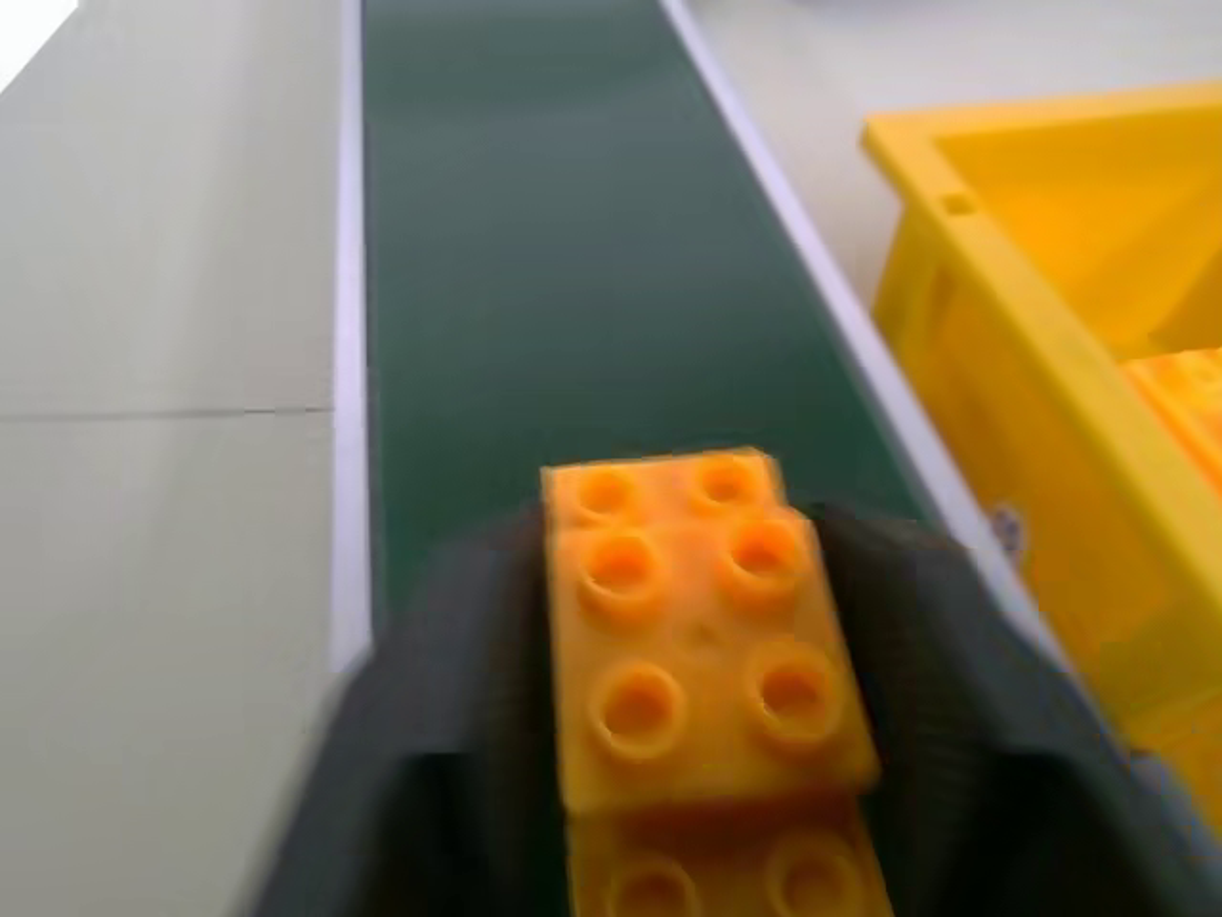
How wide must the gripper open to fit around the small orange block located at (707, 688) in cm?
3.1 centimetres
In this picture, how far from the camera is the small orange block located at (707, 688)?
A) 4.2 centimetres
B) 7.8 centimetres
B) 7.8 centimetres
